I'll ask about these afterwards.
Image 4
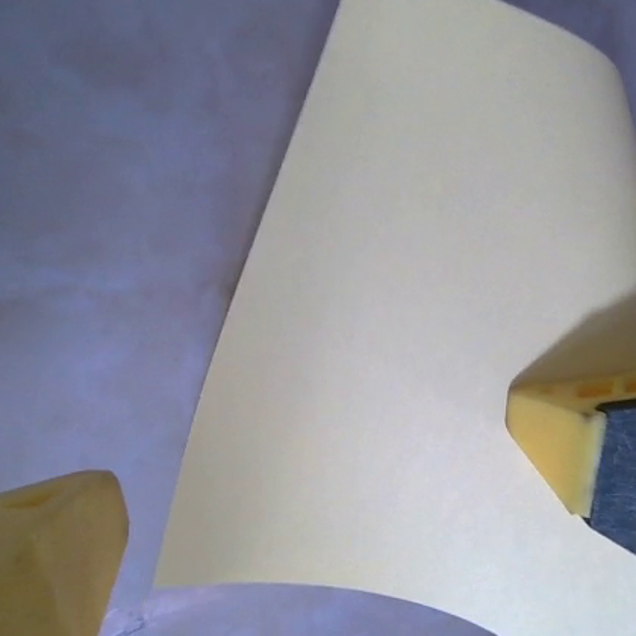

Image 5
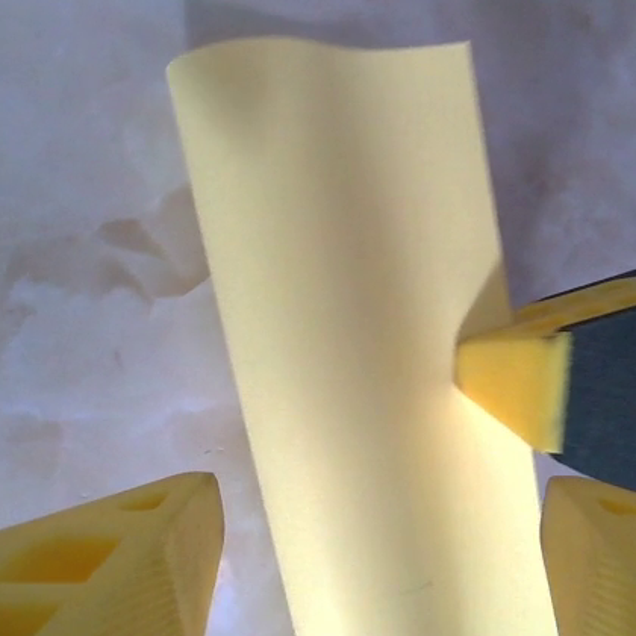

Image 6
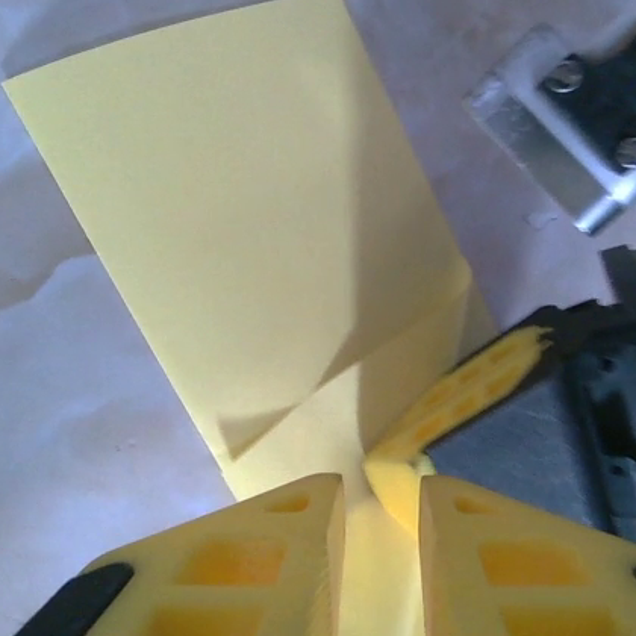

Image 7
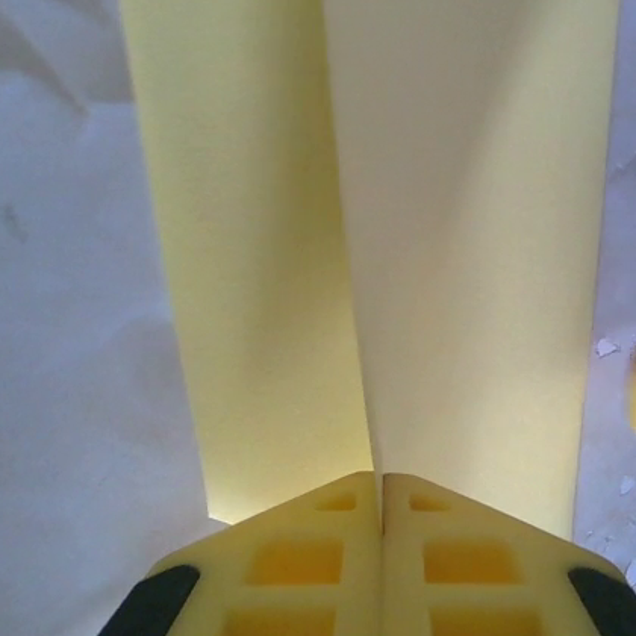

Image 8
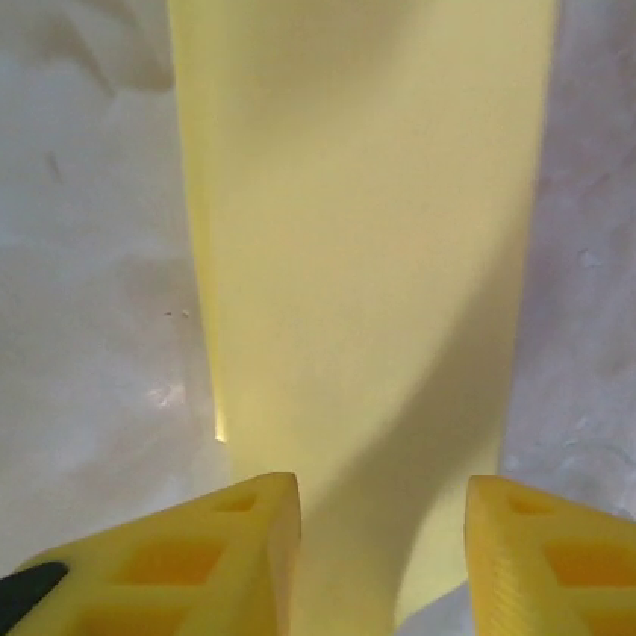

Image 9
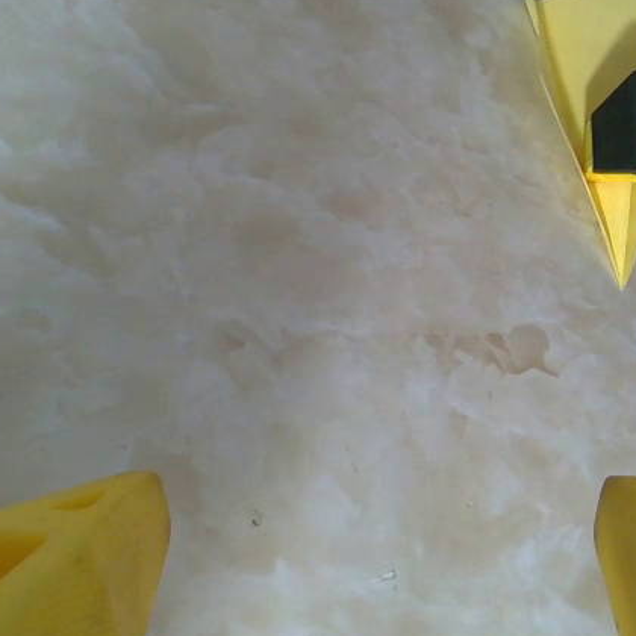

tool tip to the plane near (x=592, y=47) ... 36.6cm
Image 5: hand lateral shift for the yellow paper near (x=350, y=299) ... Left by 0.9cm
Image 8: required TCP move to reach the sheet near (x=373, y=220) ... Left by 0.2cm, up by 2.5cm, forward by 6.3cm
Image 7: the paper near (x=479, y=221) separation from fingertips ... 5.5cm
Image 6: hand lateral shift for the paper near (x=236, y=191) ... Left by 3.9cm
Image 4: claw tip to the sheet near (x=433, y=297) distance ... 10.1cm
